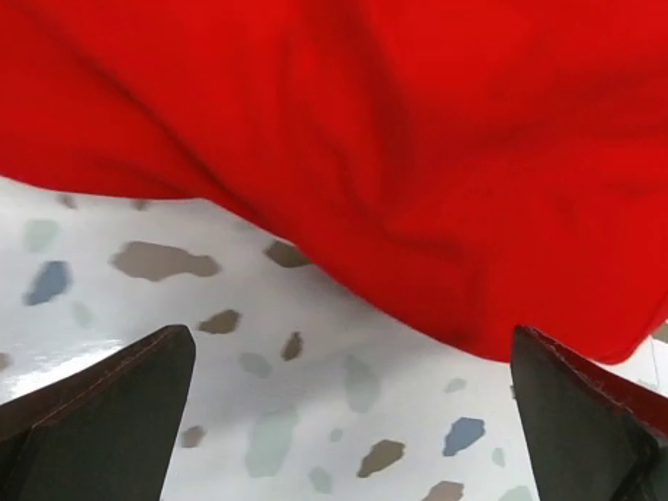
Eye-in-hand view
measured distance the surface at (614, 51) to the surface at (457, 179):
71 mm.
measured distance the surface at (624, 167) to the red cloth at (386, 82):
94 mm.
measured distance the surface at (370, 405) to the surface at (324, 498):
38 mm.
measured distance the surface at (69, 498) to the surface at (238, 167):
102 mm.
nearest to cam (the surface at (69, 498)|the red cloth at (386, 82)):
The surface at (69, 498).
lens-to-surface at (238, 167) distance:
170 mm.
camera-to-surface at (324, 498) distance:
201 mm.
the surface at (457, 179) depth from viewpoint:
185 mm.
